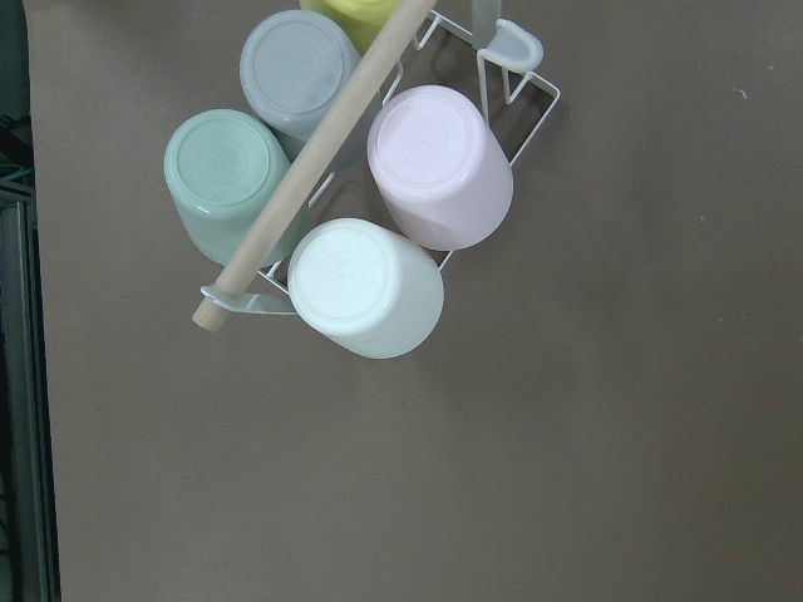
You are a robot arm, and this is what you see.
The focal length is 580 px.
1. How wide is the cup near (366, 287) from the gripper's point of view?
~6.0 cm
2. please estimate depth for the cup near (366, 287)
~26.9 cm
